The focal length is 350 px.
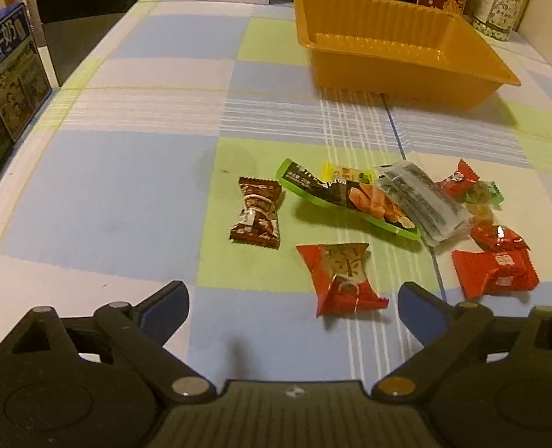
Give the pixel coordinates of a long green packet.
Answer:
(341, 201)

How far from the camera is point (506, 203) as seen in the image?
29.2cm

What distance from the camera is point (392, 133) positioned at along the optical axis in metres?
0.341

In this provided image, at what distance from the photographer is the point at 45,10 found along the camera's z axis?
25.43 inches

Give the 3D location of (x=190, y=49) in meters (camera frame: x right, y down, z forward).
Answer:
(-0.113, -0.222, 0.407)

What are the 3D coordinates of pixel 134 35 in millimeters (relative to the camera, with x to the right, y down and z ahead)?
(-209, -267, 428)

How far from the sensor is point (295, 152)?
12.20 inches

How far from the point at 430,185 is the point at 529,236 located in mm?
119

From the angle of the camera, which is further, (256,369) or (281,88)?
(281,88)

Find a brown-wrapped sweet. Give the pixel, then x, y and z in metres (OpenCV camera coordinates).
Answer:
(257, 212), at (-0.013, -0.008, 0.248)

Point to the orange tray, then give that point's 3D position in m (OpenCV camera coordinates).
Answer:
(397, 42), at (0.185, -0.276, 0.466)

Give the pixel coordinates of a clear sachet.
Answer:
[422, 201]

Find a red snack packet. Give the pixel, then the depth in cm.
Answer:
[344,278], 20.3 cm

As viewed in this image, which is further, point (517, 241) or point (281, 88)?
point (281, 88)

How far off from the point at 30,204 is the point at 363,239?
278 millimetres

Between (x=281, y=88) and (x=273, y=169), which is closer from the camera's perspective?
(x=273, y=169)

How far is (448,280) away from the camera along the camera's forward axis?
0.242 m

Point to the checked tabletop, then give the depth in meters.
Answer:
(124, 184), 0.272 meters

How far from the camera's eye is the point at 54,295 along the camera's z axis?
210 millimetres

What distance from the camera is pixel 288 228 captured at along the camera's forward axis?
0.856 feet

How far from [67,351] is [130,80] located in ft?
1.211

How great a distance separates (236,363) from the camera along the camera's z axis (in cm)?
20.0

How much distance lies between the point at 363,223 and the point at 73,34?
900 mm
